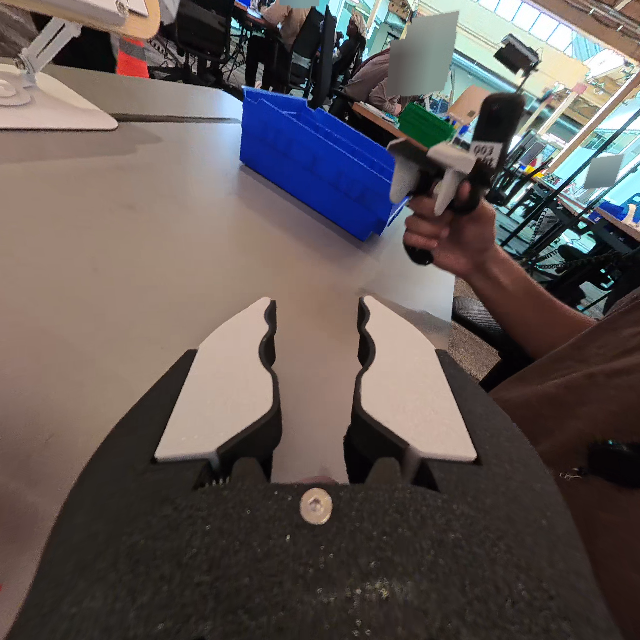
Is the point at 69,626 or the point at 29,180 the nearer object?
the point at 69,626

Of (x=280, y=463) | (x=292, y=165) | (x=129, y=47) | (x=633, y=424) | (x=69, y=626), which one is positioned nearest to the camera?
(x=69, y=626)

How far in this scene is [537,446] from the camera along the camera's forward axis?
257mm

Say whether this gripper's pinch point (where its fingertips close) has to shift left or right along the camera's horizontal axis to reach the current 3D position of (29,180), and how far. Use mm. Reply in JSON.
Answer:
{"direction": "left", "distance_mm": 279}

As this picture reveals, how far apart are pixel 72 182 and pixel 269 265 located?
0.713ft

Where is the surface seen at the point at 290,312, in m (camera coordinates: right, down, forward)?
(-0.031, -0.008, 0.282)

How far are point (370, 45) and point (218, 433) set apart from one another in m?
6.969

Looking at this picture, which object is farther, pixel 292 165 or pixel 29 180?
pixel 292 165

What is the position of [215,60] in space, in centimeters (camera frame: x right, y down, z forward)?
(-90.9, -226.5, 234.4)

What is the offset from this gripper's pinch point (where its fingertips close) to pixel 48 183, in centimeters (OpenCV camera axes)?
(-26.9, -12.6, 12.3)

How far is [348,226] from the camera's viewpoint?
0.452 m

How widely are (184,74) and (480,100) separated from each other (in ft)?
8.402

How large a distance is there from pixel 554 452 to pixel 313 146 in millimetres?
466

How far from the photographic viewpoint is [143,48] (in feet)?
4.733

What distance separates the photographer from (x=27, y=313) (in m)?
0.183

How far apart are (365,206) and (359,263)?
3.59 inches

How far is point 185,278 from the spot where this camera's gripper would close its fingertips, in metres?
0.174

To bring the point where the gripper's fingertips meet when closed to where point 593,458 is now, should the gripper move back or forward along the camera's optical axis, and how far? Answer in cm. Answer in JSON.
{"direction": "forward", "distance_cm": 7.3}

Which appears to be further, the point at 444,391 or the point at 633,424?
the point at 633,424

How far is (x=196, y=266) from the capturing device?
272mm

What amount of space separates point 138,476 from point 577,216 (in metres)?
3.381

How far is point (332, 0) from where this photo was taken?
440.1cm

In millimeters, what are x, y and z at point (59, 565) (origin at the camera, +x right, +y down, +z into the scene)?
(-44, 41, 45)

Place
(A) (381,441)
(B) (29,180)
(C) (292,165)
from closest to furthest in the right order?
(A) (381,441) → (B) (29,180) → (C) (292,165)

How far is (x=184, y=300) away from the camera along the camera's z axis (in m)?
0.241

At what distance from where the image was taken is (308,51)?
2830 millimetres

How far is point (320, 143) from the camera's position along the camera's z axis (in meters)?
0.394
